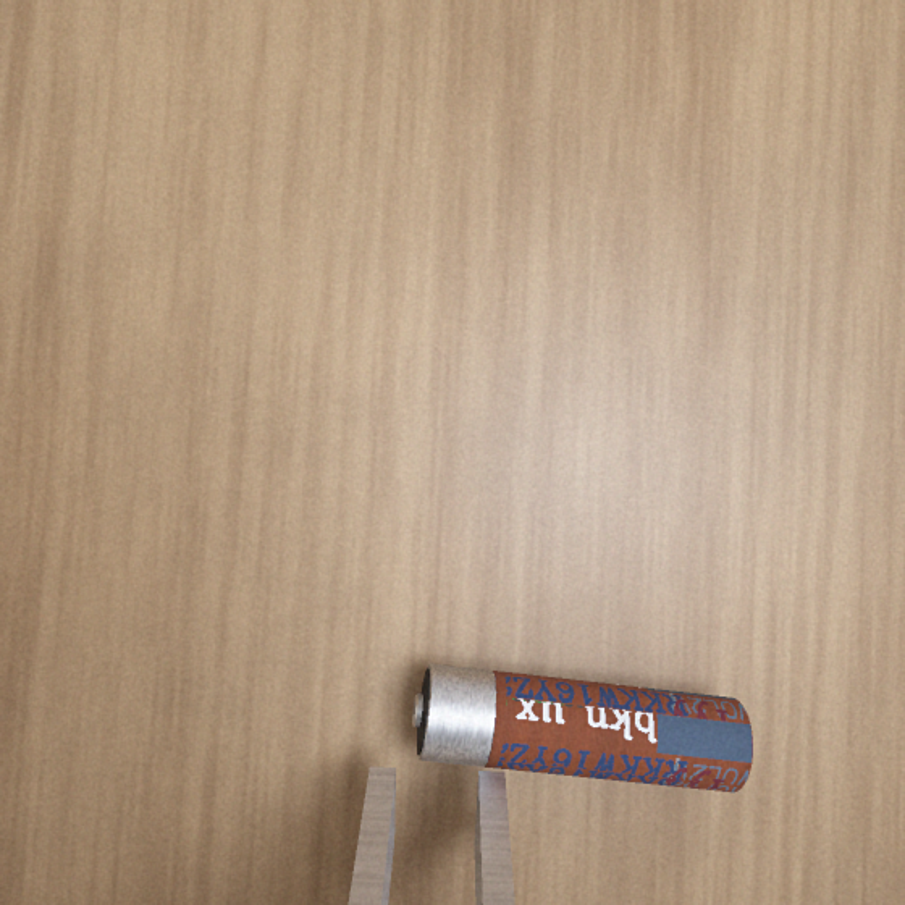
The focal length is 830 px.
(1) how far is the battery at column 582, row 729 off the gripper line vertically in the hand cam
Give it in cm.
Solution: up: 1.2
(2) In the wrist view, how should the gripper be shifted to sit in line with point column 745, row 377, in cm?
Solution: right: 5.3 and up: 5.7
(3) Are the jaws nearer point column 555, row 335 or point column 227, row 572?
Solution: point column 227, row 572
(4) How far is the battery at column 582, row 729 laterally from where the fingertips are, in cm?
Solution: right: 2.2
